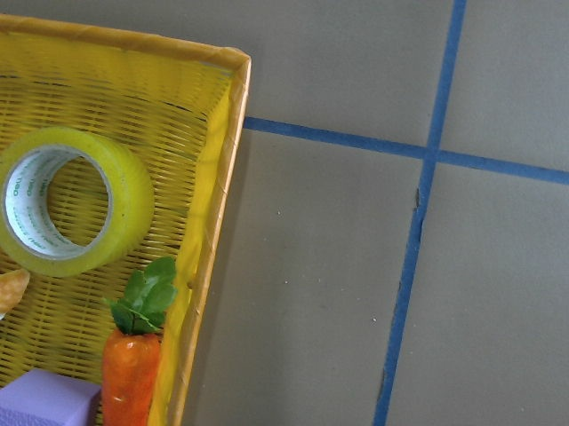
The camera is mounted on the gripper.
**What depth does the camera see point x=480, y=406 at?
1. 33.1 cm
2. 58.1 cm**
1.

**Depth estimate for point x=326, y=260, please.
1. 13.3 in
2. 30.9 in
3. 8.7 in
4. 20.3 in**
1.

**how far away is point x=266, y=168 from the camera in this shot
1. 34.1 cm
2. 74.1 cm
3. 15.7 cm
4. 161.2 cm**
1.

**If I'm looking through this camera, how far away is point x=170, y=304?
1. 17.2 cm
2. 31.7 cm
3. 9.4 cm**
2.

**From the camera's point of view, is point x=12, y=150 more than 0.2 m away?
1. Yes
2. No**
1.

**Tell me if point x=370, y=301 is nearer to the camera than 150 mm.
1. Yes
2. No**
2.

